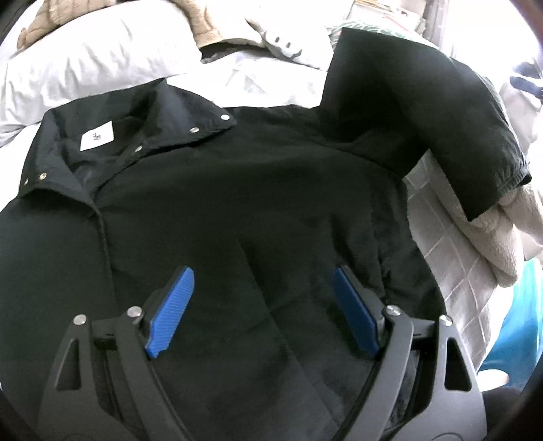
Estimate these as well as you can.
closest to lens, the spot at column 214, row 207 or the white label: spot at column 214, row 207
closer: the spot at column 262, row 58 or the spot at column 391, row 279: spot at column 391, row 279
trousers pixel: no trousers in view
